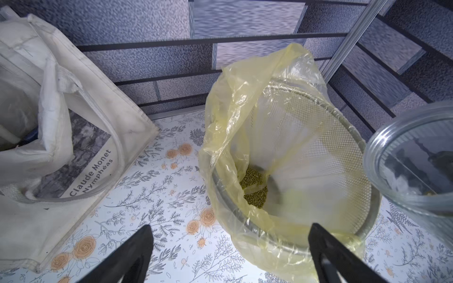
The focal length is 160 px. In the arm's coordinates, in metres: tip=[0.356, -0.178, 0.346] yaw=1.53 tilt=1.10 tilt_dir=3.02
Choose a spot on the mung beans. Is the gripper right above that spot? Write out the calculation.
Mung beans: at (255, 198)
Going straight down, the gripper lands at: (207, 254)
Error right in the picture: about 0.116 m
Error up in the picture: about 0.113 m
Picture right, in the arm's axes = (cos(yaw), sin(yaw)) = (cos(1.53), sin(1.53)) = (0.041, 0.999)
Picture up, in the arm's axes = (-sin(yaw), cos(yaw)) = (-0.999, 0.041)
Move = error right * picture right + error up * picture up = 0.116 * (0.041, 0.999) + 0.113 * (-0.999, 0.041) = (-0.108, 0.121) m
Target = tip + move = (0.356, -0.178) + (-0.108, 0.121) = (0.248, -0.057) m
Length of the move = sqrt((-0.108)^2 + 0.121^2) = 0.162 m
Lined up (within 0.02 m)? 0.162 >= 0.02, so no
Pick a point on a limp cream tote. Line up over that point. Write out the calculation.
Limp cream tote: at (61, 110)
Going straight down, the gripper lands at: (207, 254)
Error right in the picture: about -0.255 m
Error up in the picture: about 0.172 m
Picture right, in the arm's axes = (cos(yaw), sin(yaw)) = (cos(1.53), sin(1.53)) = (0.041, 0.999)
Picture up, in the arm's axes = (-sin(yaw), cos(yaw)) = (-0.999, 0.041)
Move = error right * picture right + error up * picture up = -0.255 * (0.041, 0.999) + 0.172 * (-0.999, 0.041) = (-0.182, -0.248) m
Target = tip + move = (0.356, -0.178) + (-0.182, -0.248) = (0.174, -0.426) m
Length of the move = sqrt((-0.182)^2 + (-0.248)^2) = 0.308 m
Lined up already (within 0.02 m)? 0.308 >= 0.02, so no
